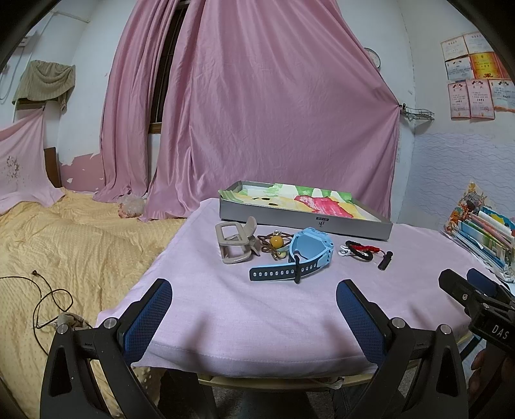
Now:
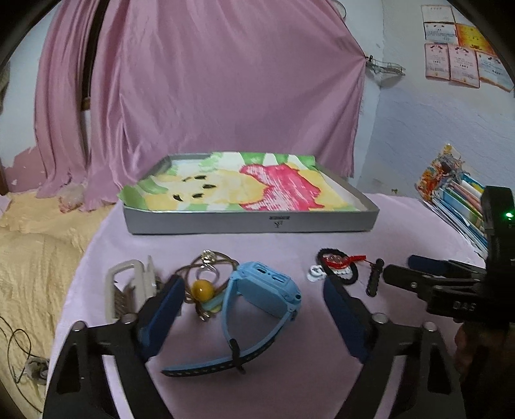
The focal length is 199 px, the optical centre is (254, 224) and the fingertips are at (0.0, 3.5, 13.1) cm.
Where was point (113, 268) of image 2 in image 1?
[221, 224]
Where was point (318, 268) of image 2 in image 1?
[345, 248]
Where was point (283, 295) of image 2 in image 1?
[324, 241]
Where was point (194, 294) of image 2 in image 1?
[271, 243]
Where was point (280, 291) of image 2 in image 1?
[322, 239]
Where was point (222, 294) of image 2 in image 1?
[287, 245]
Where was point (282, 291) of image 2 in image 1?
[323, 239]
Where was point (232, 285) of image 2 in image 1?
[294, 239]
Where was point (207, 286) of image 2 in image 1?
[280, 239]
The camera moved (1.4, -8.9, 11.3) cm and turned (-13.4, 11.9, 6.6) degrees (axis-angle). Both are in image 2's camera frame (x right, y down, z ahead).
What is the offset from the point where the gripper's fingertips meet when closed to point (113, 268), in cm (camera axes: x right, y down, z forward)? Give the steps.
Same point in image 1: (221, 224)
Lens distortion: too large to triangulate
Estimated depth ≈ 12.9 cm
Right of the camera ≈ -11.5 cm
Down from the camera ≈ 3.6 cm
Offset = (right, down, depth) − fingertips = (-11.5, 3.6, 12.9) − (0.0, 3.5, 13.1) = (-11.5, 0.1, -0.2) cm
If I closed now, would that point be between the fingertips? no
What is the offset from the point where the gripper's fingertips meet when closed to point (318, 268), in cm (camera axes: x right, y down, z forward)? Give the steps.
Same point in image 1: (345, 248)
Lens distortion: small
With the camera's turn undone = (345, 248) rotated by (13.4, -11.9, -6.6) degrees = (298, 193)
Shift in y = 193 − 268 = -75 px
Pixels from centre = 193 − 224 = -31 px
Depth = (focal length × move down − pixels from centre × move ahead) ÷ shift = (199 × (-8.9) − (-31) × 11.3) ÷ (-75) = (-1771.1 − (-350.3)) ÷ (-75) = -1420.8 ÷ (-75) = 18.9 cm
Right of the camera ≈ 6.4 cm
Down from the camera ≈ 4.4 cm
Offset = (right, down, depth) − fingertips = (6.4, 4.4, 18.9) − (0.0, 3.5, 13.1) = (6.4, 0.9, 5.8) cm
If I closed now, would that point be between the fingertips? no
